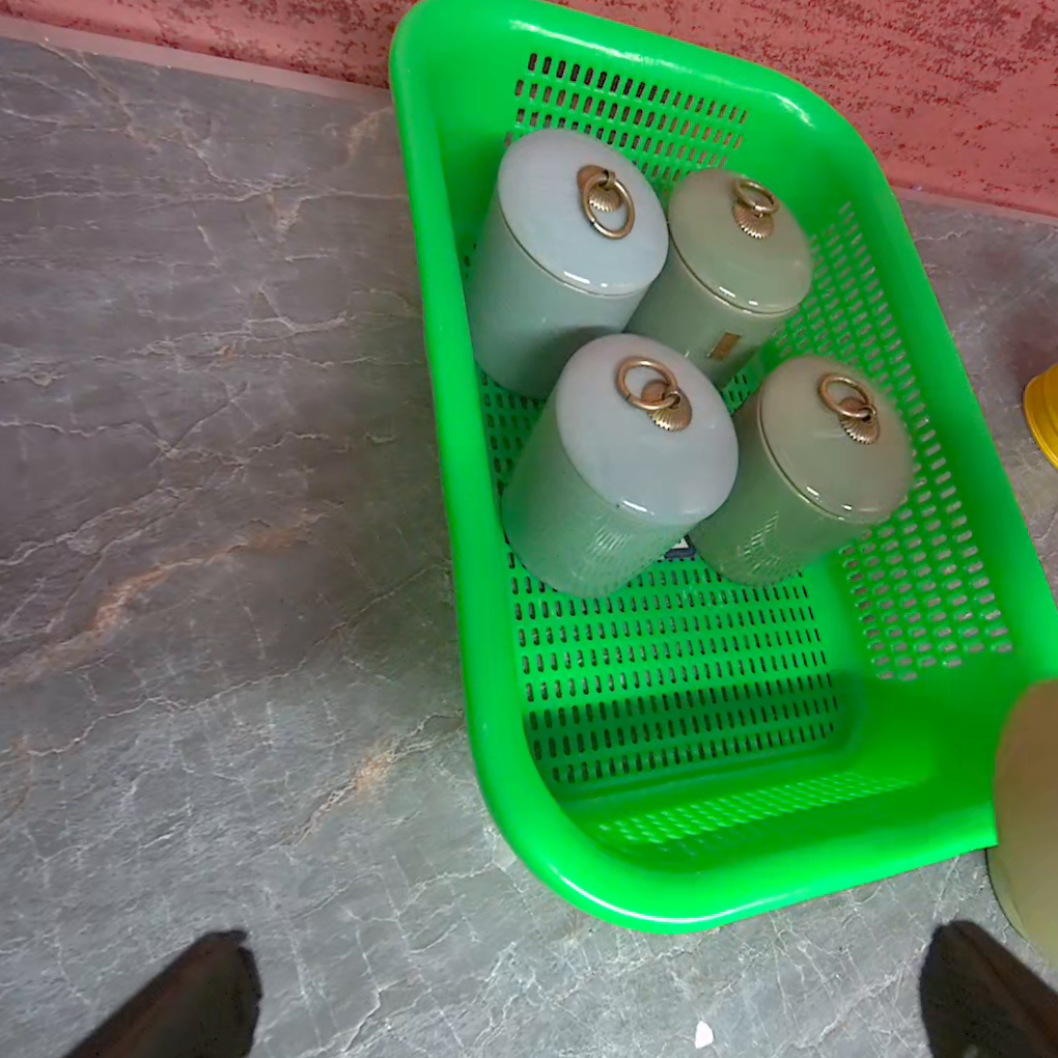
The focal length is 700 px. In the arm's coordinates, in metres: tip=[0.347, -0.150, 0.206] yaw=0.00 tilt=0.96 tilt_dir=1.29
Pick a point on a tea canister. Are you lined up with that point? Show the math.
Tea canister: at (628, 458)
Spot straight below the gripper: (395, 932)
Error right in the image ≈ 0.054 m
Error up in the image ≈ 0.149 m
Image right, in the arm's axes = (cos(yaw), sin(yaw)) = (cos(0.00), sin(0.00)) = (1.000, 0.000)
Image up, in the arm's axes = (-sin(yaw), cos(yaw)) = (0.000, 1.000)
Move = error right * image right + error up * image up = 0.054 * (1.000, 0.000) + 0.149 * (0.000, 1.000) = (0.054, 0.149) m
New position = tip + move = (0.347, -0.150) + (0.054, 0.149) = (0.401, -0.001) m
Length of the move = sqrt(0.054^2 + 0.149^2) = 0.158 m
Lined up (within 0.02 m)? 0.158 >= 0.02, so no
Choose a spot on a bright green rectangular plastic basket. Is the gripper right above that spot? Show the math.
Bright green rectangular plastic basket: at (731, 748)
Spot straight below the gripper: (395, 932)
Error right in the image ≈ 0.149 m
Error up in the image ≈ 0.074 m
Image right, in the arm's axes = (cos(yaw), sin(yaw)) = (cos(0.00), sin(0.00)) = (1.000, 0.000)
Image up, in the arm's axes = (-sin(yaw), cos(yaw)) = (0.000, 1.000)
Move = error right * image right + error up * image up = 0.149 * (1.000, 0.000) + 0.074 * (0.000, 1.000) = (0.149, 0.074) m
New position = tip + move = (0.347, -0.150) + (0.149, 0.074) = (0.496, -0.076) m
Length of the move = sqrt(0.149^2 + 0.074^2) = 0.166 m
Lined up (within 0.02 m)? 0.166 >= 0.02, so no
